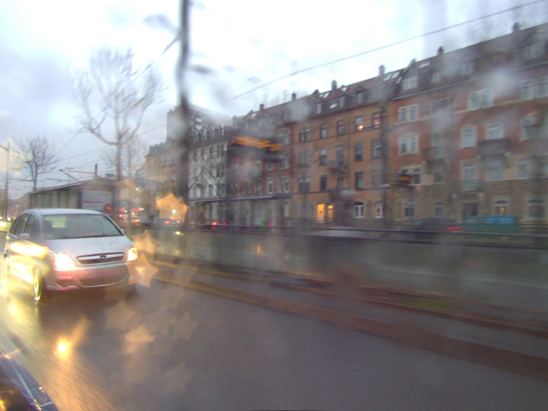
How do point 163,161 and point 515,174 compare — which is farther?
point 163,161

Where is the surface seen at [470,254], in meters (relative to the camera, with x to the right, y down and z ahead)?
(7.12, 1.73, 12.05)

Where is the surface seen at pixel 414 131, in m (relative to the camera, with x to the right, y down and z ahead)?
(15.53, -7.96, 36.89)

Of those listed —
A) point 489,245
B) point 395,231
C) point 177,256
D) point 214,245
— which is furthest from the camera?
point 395,231

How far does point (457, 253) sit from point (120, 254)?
11.3m

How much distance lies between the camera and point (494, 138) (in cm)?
3059

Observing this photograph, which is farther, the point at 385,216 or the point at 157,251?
the point at 385,216

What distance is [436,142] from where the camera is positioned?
35.3 m

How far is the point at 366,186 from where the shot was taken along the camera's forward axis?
40.8 meters

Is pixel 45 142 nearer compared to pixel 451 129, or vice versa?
pixel 45 142

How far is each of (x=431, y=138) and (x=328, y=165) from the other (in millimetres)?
13391

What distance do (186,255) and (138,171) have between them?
3232 cm

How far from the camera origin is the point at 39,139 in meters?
22.7

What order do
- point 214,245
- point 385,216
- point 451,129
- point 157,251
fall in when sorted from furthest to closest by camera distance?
point 385,216, point 451,129, point 157,251, point 214,245

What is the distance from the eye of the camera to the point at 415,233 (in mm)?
16252

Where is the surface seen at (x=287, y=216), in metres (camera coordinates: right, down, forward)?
(2.07, 1.65, 49.79)

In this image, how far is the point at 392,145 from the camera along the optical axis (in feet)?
127

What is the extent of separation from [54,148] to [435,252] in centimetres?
2331

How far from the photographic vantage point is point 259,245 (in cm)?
665

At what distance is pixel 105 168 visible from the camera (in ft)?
129

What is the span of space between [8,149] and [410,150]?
36.4 meters

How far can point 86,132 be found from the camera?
44.9 feet

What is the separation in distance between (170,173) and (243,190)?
23748 millimetres
